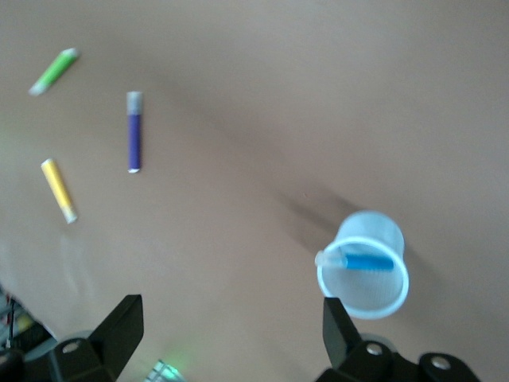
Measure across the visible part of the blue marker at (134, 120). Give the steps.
Real size ≈ 13.2 cm
Endpoints: (134, 91), (134, 173)
Size in pixels = 173 - 91 = 82 px
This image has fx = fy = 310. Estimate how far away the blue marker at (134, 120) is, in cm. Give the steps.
Depth = focal length × real size / size in pixels = 310 × 13.2 / 82 = 49.9 cm
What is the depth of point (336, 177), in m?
0.391
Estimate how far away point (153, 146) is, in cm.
50.2
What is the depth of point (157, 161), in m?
0.507
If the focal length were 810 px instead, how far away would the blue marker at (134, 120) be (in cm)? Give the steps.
Depth = focal length × real size / size in pixels = 810 × 13.2 / 82 = 130.4 cm
